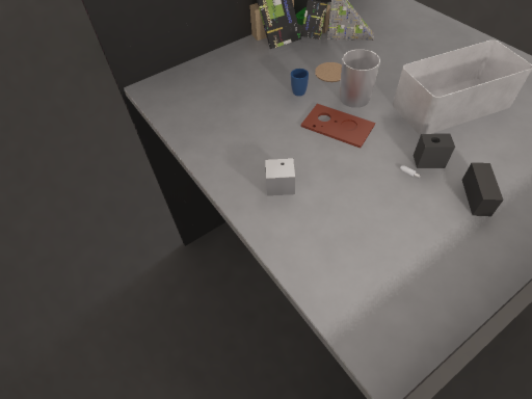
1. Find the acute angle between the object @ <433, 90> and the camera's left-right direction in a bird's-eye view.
21 deg
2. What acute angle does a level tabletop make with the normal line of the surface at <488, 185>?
90 deg
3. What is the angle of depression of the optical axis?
53 deg
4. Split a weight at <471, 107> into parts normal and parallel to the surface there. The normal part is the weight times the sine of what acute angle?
0 deg
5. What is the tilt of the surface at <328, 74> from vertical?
90 deg
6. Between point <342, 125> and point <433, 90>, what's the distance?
30.2 cm
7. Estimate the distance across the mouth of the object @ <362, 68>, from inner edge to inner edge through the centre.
9.0 cm
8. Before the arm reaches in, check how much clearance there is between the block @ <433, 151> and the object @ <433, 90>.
6.8 cm
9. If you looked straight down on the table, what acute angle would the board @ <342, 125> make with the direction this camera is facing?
56 deg
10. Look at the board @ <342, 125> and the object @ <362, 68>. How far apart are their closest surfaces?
3.6 cm
